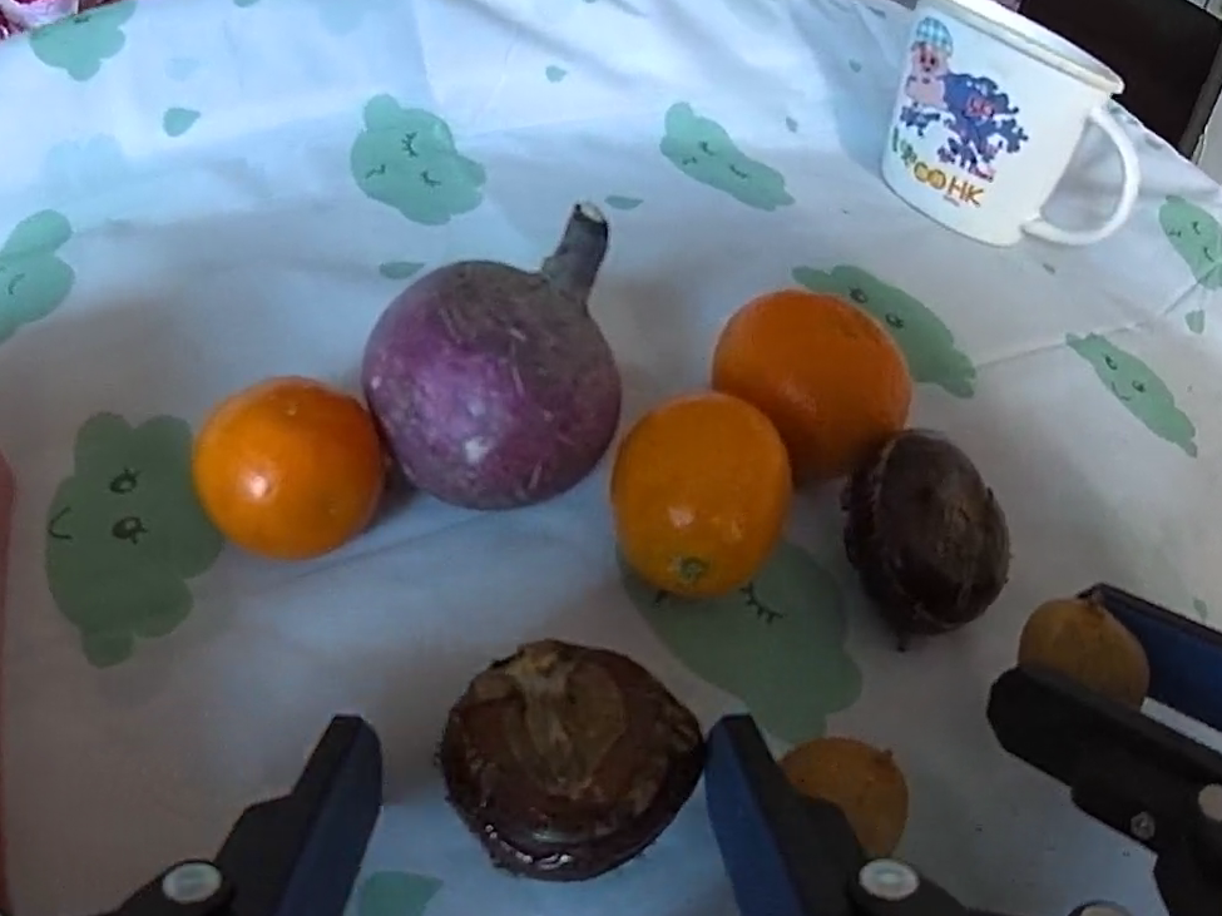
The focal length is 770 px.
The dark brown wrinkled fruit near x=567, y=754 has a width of 3.7 cm.
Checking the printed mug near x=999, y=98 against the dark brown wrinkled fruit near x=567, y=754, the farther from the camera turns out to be the printed mug.
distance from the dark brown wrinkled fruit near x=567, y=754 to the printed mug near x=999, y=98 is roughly 28.6 cm
